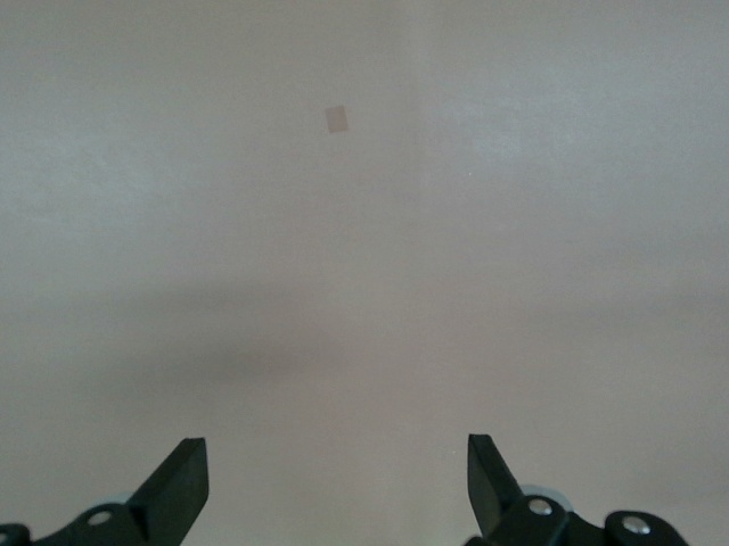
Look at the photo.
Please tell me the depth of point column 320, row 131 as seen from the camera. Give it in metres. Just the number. 0.534
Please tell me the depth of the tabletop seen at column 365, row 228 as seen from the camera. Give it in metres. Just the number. 0.556
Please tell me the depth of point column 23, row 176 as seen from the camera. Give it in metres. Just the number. 0.539
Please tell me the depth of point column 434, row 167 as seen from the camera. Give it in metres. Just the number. 0.543
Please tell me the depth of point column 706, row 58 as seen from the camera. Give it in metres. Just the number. 0.522
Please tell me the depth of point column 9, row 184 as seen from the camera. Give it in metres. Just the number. 0.540
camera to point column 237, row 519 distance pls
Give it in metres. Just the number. 0.629
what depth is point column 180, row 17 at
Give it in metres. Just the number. 0.509
